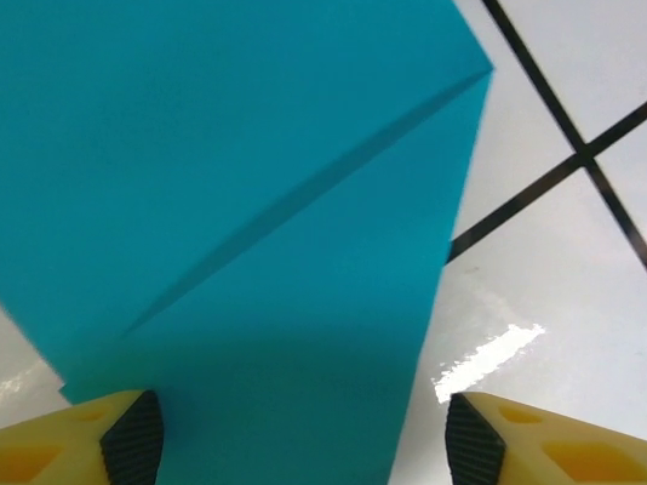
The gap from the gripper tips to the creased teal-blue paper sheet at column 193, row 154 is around 5.9 centimetres.
